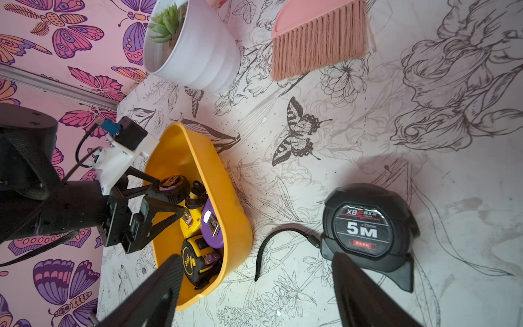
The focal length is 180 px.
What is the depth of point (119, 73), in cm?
62.1
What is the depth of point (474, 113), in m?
0.146
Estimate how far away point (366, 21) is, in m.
0.204
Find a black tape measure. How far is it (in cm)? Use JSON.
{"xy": [371, 229], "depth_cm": 14.4}
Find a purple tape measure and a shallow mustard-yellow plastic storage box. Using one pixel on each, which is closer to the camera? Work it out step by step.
Purple tape measure: pixel (211, 230), depth ≈ 26.6 cm
Shallow mustard-yellow plastic storage box: pixel (184, 154), depth ≈ 37.6 cm
Depths: 26.6 < 37.6
Answer: purple tape measure
